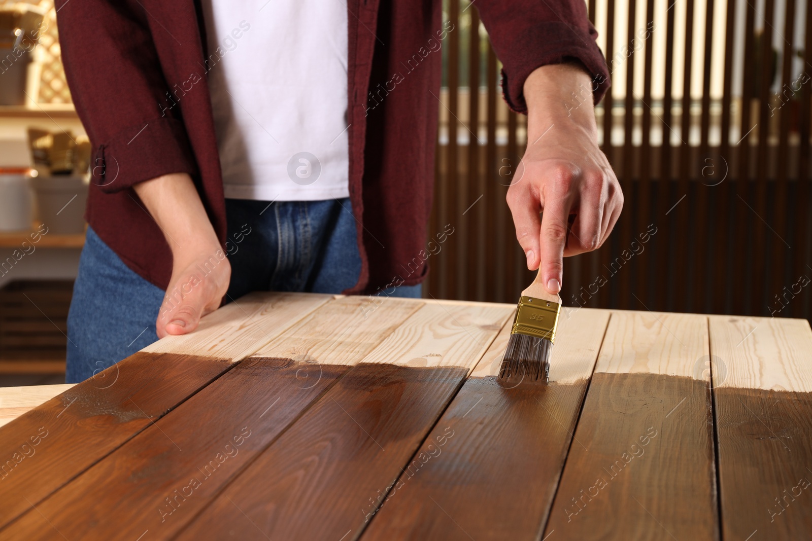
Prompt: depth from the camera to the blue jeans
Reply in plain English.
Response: The range from the camera to the blue jeans is 4.3 ft.

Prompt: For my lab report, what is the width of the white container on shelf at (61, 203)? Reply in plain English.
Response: The estimated width of the white container on shelf at (61, 203) is 0.4 ft.

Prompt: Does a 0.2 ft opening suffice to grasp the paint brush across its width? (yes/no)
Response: Yes.

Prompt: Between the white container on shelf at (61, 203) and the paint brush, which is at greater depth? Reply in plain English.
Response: For the white container on shelf at (61, 203) versus the paint brush, the deeper object is the white container on shelf.

